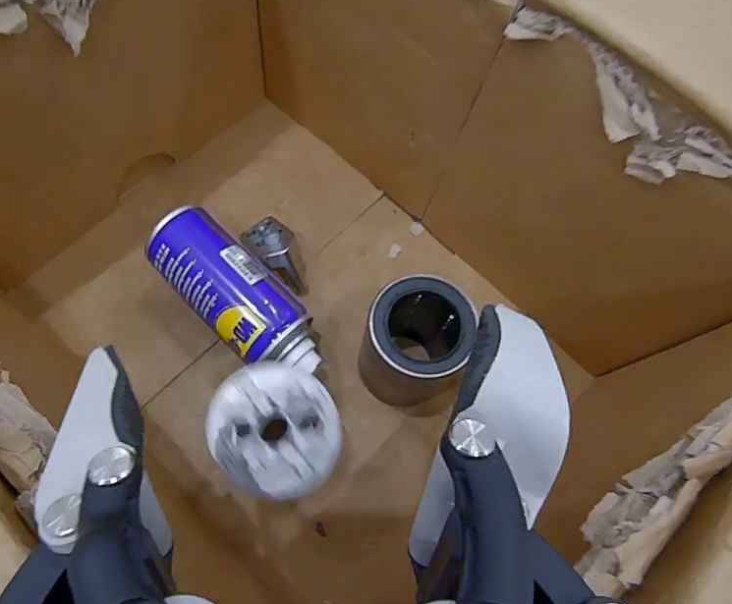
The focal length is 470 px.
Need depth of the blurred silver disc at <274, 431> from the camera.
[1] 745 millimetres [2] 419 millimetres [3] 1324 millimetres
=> 2
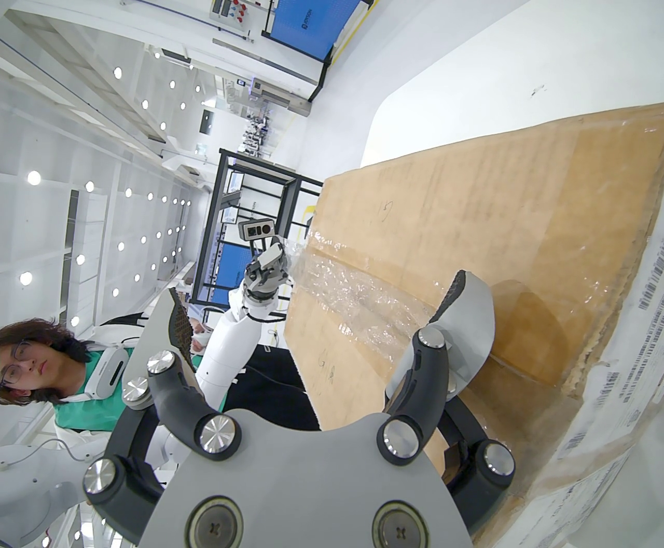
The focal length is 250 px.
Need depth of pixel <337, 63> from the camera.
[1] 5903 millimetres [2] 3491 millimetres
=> 2
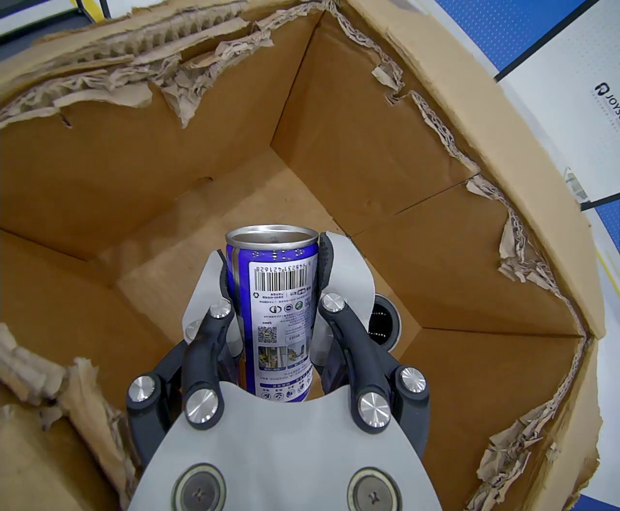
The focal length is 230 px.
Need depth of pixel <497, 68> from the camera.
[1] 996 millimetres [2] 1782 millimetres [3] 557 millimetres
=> 2
